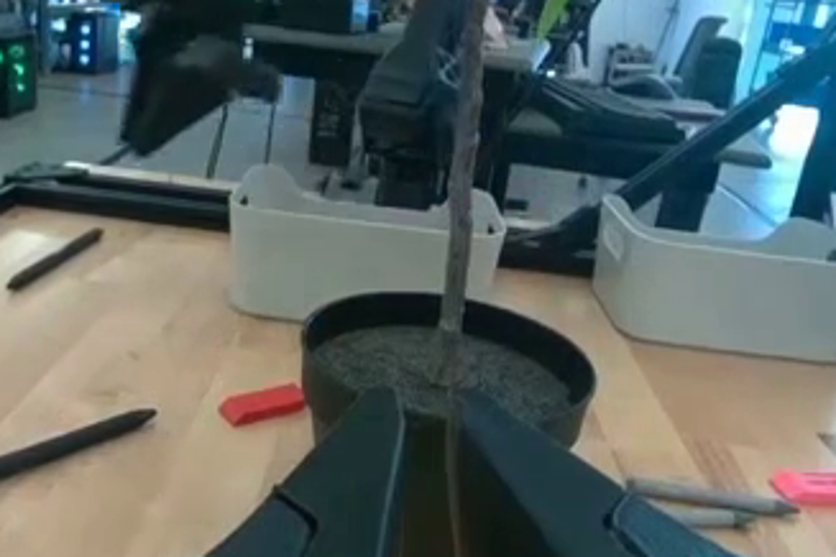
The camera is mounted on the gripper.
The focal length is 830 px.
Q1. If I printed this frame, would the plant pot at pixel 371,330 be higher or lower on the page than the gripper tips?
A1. In the frame, the plant pot at pixel 371,330 appears higher than the gripper tips.

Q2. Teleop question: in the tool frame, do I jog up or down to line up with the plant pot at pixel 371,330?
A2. Shift down.

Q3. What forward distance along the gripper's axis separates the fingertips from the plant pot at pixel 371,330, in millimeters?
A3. Around 264 millimeters to go.

